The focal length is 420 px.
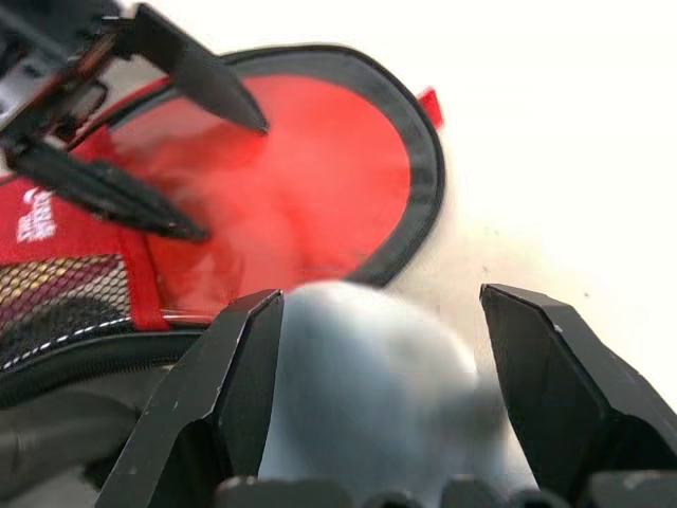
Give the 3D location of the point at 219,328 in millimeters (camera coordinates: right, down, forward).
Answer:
(-20, 13, 75)

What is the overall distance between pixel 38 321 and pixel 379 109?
0.601ft

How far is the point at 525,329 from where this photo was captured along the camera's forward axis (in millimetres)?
82

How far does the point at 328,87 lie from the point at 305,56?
27 millimetres

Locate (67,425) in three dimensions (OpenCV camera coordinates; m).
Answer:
(-0.271, 0.176, 0.421)

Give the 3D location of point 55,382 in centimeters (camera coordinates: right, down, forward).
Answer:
(-10.6, 4.9, 15.8)

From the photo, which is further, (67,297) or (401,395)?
(67,297)

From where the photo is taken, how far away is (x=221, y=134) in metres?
0.218

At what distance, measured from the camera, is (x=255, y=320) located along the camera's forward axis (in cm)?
7.8

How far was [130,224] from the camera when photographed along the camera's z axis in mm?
165

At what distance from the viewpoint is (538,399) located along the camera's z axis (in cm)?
7.5

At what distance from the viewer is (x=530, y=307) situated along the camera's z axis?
80 mm

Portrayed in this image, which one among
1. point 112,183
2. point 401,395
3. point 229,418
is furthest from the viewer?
point 112,183

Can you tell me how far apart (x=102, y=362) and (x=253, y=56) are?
18.2cm

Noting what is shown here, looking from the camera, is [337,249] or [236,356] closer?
[236,356]

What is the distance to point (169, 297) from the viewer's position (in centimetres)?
16.9

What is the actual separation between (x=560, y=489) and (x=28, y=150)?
0.597ft

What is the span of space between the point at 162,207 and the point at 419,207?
109 millimetres

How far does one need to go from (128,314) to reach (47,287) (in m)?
0.041

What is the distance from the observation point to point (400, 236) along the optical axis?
0.598 ft

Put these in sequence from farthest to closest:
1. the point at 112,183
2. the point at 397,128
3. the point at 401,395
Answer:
the point at 397,128 > the point at 112,183 > the point at 401,395

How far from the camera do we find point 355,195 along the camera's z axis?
0.195 meters

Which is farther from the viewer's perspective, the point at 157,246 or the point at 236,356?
the point at 157,246
